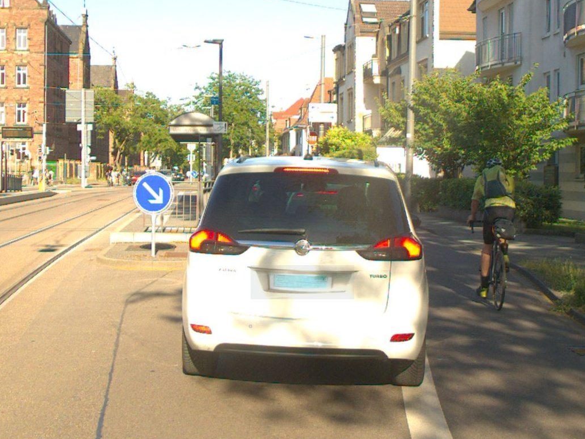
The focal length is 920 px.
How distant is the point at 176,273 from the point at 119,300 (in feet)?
9.07

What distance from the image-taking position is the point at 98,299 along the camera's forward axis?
36.2ft

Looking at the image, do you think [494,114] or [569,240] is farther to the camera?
[494,114]

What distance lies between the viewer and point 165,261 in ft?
48.1

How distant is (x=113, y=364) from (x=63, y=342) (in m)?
1.05

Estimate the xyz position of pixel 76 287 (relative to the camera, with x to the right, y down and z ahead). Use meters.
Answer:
(-2.85, 0.85, 12.10)

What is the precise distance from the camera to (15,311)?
32.8 ft

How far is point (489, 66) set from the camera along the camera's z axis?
122ft

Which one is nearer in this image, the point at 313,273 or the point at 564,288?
the point at 313,273

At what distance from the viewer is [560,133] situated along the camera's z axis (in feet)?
104

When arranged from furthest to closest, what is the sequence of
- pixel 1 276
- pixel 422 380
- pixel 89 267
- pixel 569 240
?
1. pixel 569 240
2. pixel 89 267
3. pixel 1 276
4. pixel 422 380

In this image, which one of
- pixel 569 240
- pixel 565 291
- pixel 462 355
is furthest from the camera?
pixel 569 240

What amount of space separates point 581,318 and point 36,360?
6254 millimetres

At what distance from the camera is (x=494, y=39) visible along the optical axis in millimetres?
38835

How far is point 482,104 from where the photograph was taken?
29.1m

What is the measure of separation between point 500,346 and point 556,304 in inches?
127

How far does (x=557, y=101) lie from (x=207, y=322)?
990 inches

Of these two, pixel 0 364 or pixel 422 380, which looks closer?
pixel 422 380

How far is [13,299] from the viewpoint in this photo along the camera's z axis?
11.0 meters

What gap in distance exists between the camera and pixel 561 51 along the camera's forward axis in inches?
1244

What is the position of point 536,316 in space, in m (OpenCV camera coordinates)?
(2.77, 1.05, 10.64)

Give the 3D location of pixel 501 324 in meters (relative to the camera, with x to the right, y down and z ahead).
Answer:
(2.24, 1.07, 10.02)

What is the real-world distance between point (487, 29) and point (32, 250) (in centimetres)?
2701
